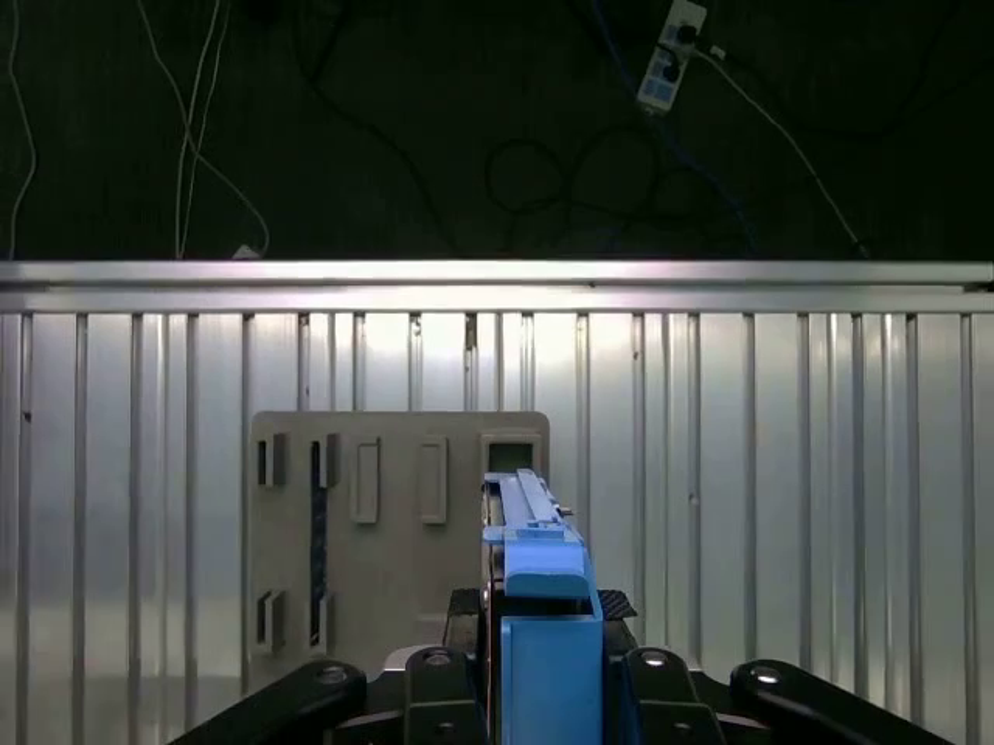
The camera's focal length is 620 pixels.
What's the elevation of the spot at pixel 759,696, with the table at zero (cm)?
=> 33.2 centimetres
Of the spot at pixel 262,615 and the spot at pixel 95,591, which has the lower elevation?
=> the spot at pixel 95,591
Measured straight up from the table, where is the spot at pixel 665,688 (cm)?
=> 33.5 centimetres
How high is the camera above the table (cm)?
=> 43.9 centimetres
